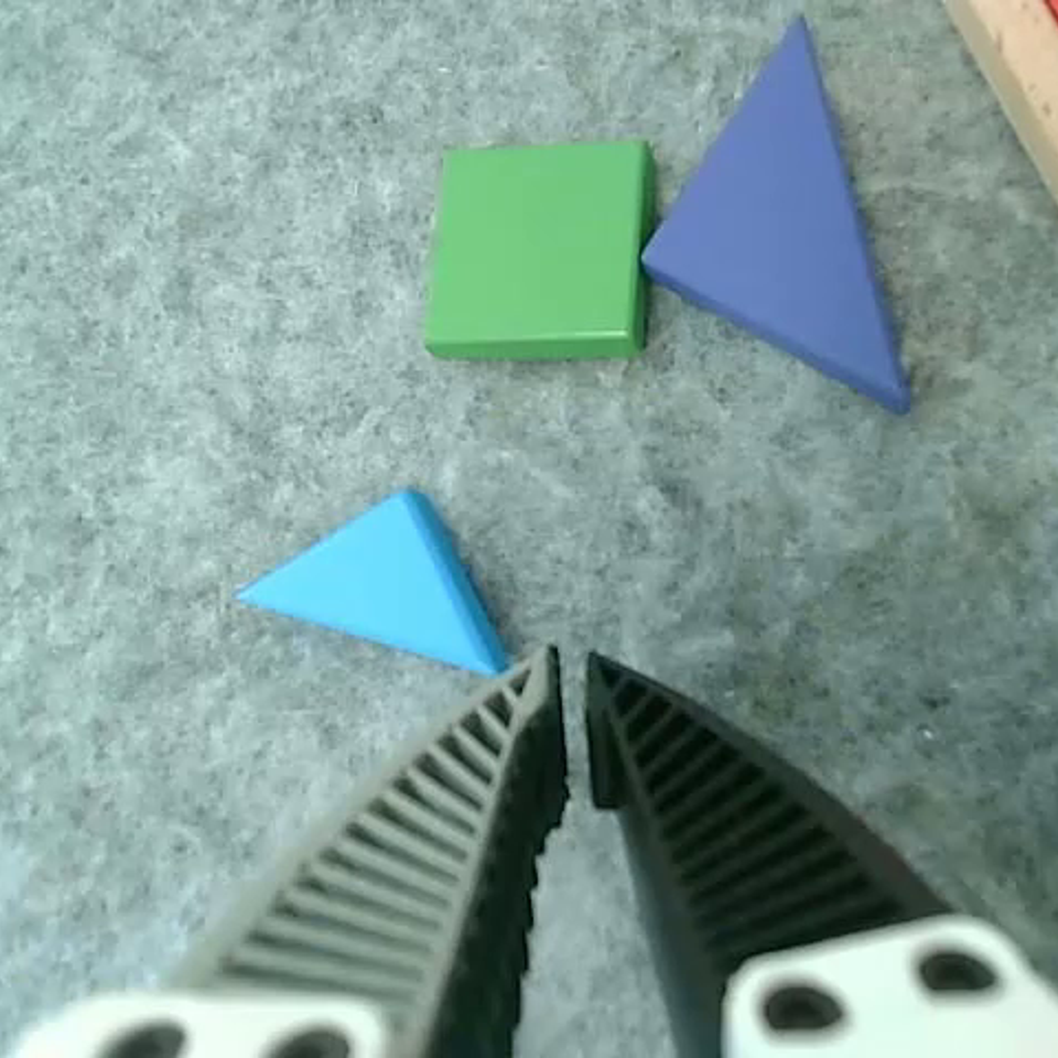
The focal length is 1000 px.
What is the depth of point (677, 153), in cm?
16.9
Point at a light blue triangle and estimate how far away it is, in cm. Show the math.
Position in the image: (378, 585)
Edges: (370, 639), (415, 489)
Size in pixels = sqrt((415 - 370)^2 + (639 - 489)^2) = 157 px
Real size: about 2.4 cm
Distance from the camera = focal length * real size / size in pixels = 1000 * 2.4 / 157 = 15.3 cm
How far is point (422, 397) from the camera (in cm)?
16.5
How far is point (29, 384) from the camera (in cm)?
17.7
